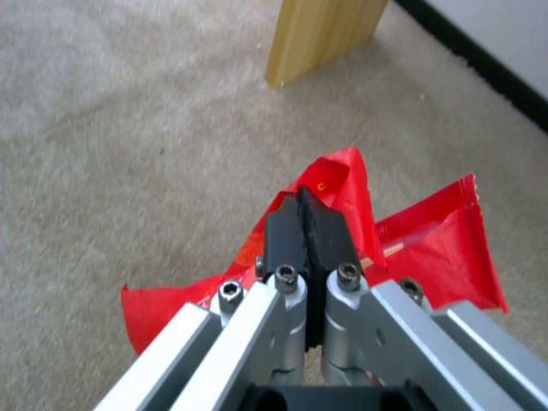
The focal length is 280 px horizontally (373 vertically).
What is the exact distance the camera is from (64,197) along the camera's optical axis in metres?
0.27

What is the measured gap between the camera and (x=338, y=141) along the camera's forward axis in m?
0.44

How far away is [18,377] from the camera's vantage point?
0.20 meters

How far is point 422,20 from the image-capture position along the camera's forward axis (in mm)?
813

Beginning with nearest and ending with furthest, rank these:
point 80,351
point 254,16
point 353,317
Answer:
point 353,317, point 80,351, point 254,16

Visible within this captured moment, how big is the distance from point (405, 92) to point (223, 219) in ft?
1.53

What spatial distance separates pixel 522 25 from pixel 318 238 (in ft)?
3.03

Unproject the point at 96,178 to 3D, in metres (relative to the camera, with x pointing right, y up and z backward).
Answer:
(-0.190, 0.021, -0.289)

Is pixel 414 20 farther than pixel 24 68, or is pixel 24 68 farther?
pixel 414 20

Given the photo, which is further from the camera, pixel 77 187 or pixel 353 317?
pixel 77 187

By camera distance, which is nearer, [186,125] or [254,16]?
[186,125]

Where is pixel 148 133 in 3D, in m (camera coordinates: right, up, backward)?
(-0.155, 0.065, -0.336)

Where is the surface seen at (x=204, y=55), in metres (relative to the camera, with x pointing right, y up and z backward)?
(-0.113, 0.179, -0.436)

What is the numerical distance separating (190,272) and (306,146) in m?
0.22

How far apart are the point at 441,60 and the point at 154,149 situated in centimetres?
74.5

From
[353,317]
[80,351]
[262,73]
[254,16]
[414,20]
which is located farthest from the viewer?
[414,20]

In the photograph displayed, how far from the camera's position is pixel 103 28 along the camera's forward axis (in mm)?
398

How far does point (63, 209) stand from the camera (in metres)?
0.27

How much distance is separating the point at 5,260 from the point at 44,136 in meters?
0.11

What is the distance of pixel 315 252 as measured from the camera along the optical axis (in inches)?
4.02

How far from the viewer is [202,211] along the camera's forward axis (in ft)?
1.01

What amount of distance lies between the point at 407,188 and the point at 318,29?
25.3 cm

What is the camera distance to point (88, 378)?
0.698 ft
